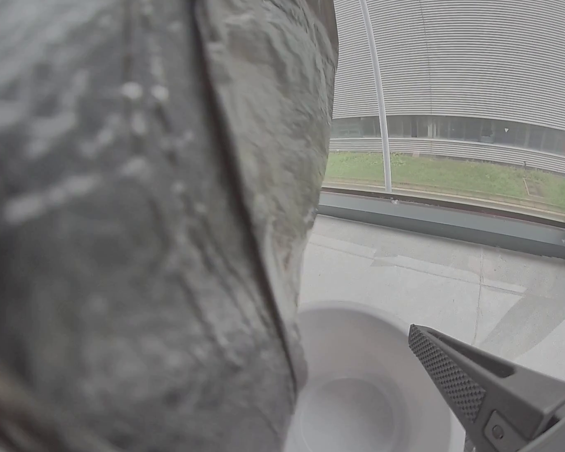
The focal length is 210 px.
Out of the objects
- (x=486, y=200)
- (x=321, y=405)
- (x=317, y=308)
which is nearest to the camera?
(x=317, y=308)

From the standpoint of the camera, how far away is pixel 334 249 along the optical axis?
1.914 ft

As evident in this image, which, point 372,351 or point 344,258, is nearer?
point 372,351

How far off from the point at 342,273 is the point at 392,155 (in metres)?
0.339

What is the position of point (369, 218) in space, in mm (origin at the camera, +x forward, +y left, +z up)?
(601, -255, 23)

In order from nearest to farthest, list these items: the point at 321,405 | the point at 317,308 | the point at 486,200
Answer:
the point at 317,308 < the point at 321,405 < the point at 486,200

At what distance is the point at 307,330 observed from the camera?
0.229 metres

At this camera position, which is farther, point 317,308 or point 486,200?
point 486,200

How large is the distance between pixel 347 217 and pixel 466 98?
1.506 ft

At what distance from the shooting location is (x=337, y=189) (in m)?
0.713

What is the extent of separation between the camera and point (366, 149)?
21.56 inches

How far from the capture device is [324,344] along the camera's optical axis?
0.242m

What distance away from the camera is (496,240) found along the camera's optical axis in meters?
0.375

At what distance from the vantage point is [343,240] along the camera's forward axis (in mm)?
598

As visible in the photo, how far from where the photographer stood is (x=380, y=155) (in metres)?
0.534

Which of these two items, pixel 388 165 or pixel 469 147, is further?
pixel 388 165

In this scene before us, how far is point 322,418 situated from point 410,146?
0.613 m

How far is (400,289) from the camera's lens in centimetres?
42.3

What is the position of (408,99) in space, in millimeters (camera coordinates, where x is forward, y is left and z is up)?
(394, -283, 290)

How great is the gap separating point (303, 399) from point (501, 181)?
0.641 m

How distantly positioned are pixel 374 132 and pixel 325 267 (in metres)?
0.380

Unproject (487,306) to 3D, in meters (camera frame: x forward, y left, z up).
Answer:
(0.306, -0.413, -0.168)

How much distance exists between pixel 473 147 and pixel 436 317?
388mm
